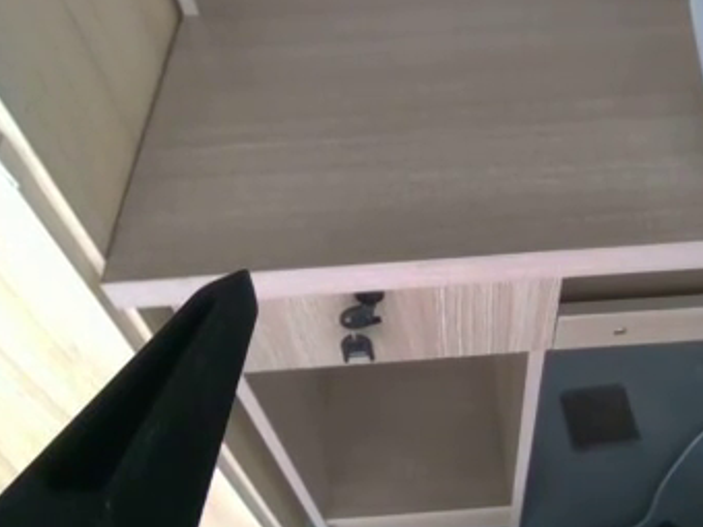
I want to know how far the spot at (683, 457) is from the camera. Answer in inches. 40.5 in, roughly.
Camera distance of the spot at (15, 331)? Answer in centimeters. It's about 52.7 cm away.
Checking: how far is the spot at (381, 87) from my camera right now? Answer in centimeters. Maybe 59.4 cm.
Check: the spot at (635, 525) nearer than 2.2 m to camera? yep
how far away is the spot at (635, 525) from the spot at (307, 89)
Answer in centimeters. It's about 82.5 cm.
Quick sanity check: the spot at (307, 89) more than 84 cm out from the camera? nope
